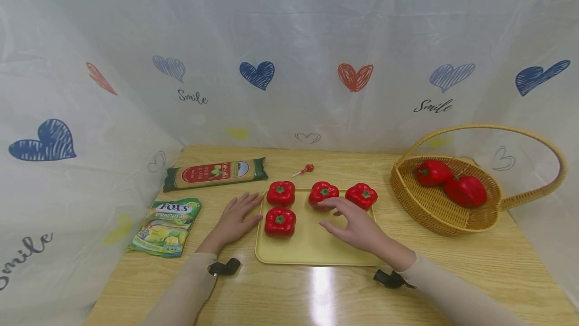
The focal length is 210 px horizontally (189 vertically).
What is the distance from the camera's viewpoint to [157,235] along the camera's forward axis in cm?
50.4

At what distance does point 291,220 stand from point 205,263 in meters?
0.199

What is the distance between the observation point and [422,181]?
61.3 cm

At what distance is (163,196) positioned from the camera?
1.982 ft

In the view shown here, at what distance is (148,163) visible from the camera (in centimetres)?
56.2

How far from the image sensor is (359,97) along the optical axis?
0.500 meters

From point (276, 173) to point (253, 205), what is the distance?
149 mm

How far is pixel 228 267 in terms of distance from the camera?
0.461 metres

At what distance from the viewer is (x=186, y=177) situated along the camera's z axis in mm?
621

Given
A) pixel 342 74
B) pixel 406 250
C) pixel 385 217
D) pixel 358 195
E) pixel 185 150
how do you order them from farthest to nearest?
pixel 185 150
pixel 385 217
pixel 358 195
pixel 342 74
pixel 406 250

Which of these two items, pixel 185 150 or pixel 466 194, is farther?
pixel 185 150

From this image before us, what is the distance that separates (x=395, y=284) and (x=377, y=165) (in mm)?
390

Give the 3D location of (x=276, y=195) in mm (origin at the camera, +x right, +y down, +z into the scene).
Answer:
(-37, 88, 516)

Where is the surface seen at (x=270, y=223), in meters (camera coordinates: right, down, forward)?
(-0.047, 0.149, 0.470)

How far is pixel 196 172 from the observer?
63.5cm

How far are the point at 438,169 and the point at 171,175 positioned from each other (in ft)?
2.544

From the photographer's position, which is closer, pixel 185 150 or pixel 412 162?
pixel 412 162

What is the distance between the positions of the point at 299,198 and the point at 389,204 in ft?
0.853

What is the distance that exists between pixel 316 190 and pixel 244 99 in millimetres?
316

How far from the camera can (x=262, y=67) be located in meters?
0.444

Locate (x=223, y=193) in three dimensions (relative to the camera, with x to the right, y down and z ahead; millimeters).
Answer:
(-200, 100, 621)

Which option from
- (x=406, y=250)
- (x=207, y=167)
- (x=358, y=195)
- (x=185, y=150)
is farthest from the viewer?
(x=185, y=150)

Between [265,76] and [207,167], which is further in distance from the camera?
[207,167]
